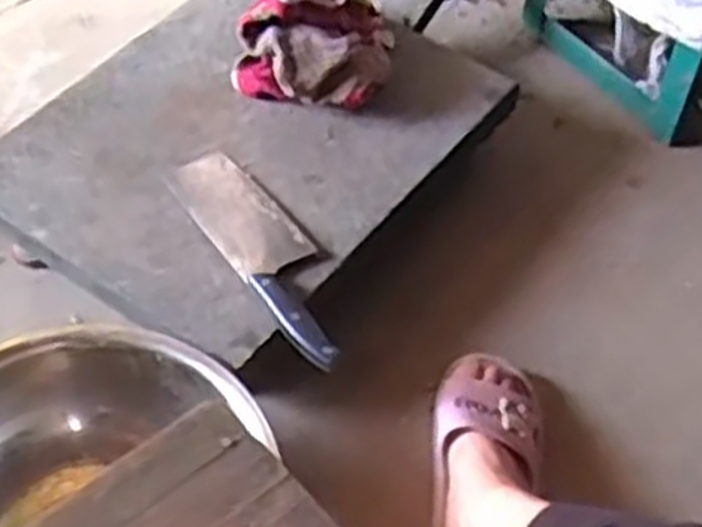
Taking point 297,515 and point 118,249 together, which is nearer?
point 297,515

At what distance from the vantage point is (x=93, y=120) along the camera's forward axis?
3.904 feet

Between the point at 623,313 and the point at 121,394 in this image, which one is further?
the point at 623,313

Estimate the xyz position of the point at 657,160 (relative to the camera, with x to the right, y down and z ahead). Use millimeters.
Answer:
(378, -126, 1303)

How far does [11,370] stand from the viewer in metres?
0.843

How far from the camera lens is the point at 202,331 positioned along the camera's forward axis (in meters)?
0.975

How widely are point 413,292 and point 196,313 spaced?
0.991 ft

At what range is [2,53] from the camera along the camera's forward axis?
1431 millimetres

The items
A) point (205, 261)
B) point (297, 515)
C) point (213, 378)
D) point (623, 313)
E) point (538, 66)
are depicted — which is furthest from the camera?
point (538, 66)

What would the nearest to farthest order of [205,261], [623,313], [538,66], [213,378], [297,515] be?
[297,515] → [213,378] → [205,261] → [623,313] → [538,66]

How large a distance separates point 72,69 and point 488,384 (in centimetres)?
74.1

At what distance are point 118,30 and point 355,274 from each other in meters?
0.514

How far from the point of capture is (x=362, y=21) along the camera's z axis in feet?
3.848

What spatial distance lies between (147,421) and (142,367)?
53 mm

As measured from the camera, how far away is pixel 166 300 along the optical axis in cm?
100.4

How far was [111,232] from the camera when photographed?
107.6 centimetres

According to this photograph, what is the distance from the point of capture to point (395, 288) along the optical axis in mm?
1200

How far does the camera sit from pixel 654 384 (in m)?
1.111

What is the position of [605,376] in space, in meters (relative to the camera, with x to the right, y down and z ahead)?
(0.275, 0.122, 1.132)

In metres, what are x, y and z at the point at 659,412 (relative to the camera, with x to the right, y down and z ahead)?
(0.323, 0.156, 1.098)

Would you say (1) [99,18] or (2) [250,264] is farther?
(1) [99,18]

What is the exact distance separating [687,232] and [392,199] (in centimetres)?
35.5

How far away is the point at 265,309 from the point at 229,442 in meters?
0.356
